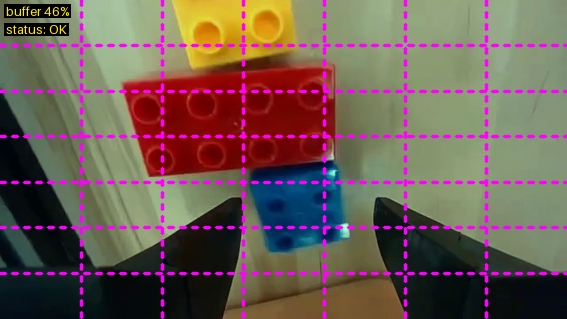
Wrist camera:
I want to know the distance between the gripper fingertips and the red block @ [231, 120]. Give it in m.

0.048 meters.

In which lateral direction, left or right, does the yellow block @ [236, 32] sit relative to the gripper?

Left.

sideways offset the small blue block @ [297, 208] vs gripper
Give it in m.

0.006 meters left.

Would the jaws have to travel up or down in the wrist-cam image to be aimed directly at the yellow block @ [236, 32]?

Up.

